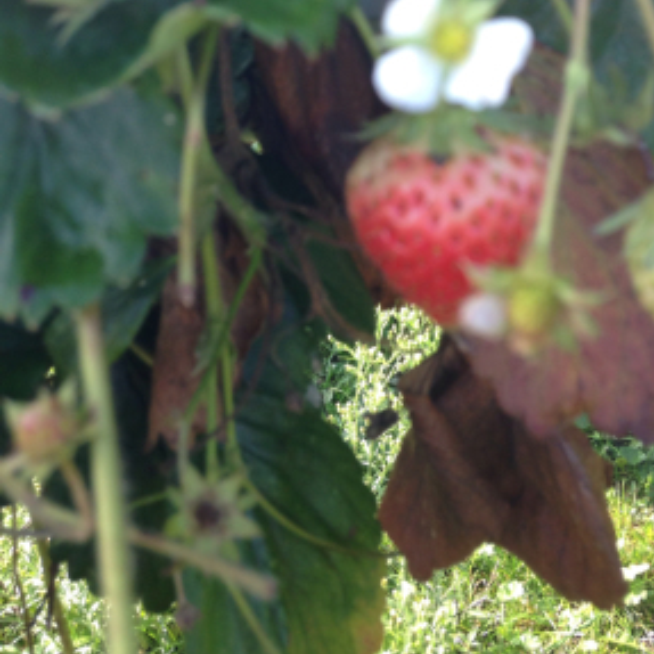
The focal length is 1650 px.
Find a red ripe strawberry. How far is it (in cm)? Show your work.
Pixel: (445, 215)
Opposite edges: (361, 240), (543, 181)
Span in pixels = sqrt((543 - 361)^2 + (240 - 181)^2) = 191 px
Actual span: about 2.8 cm
Depth = focal length * actual span / span in pixels = 1650 * 2.8 / 191 = 24.2 cm
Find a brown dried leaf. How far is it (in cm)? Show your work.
Pixel: (623, 329)
Opposite edges: (541, 51), (605, 429)
Span in pixels = sqrt((605 - 541)^2 + (429 - 51)^2) = 383 px
Actual span: about 6.0 cm
Depth = focal length * actual span / span in pixels = 1650 * 6.0 / 383 = 25.8 cm
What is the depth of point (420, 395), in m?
0.35
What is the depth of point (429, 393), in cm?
35.0
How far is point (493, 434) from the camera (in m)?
0.35
